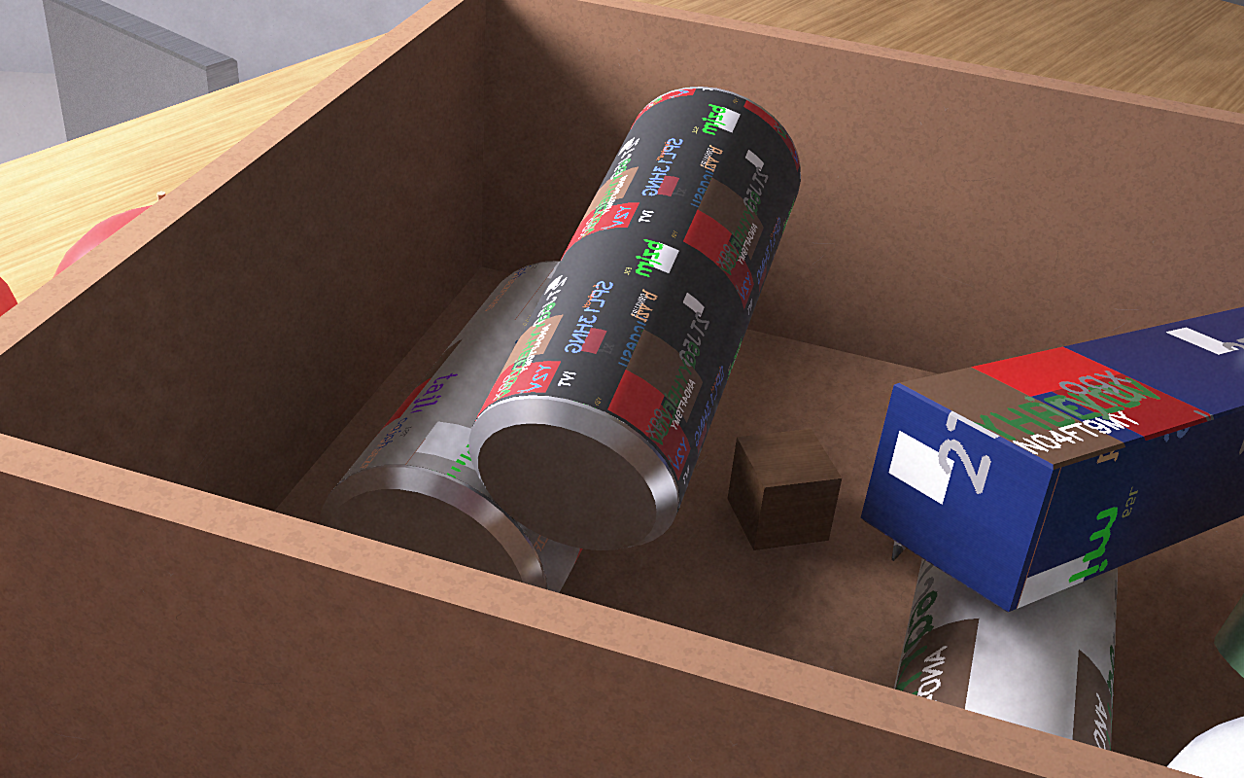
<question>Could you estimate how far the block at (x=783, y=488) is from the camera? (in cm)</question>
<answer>approx. 41.5 cm</answer>
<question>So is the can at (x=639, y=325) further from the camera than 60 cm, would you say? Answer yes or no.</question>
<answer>no</answer>
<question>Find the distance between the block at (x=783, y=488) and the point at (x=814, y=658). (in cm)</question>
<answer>approx. 5.3 cm</answer>
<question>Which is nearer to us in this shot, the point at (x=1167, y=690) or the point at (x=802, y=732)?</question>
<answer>the point at (x=802, y=732)</answer>
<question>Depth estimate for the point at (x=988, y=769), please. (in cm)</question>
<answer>approx. 21.6 cm</answer>
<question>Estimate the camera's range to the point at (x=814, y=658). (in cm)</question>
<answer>approx. 39.2 cm</answer>
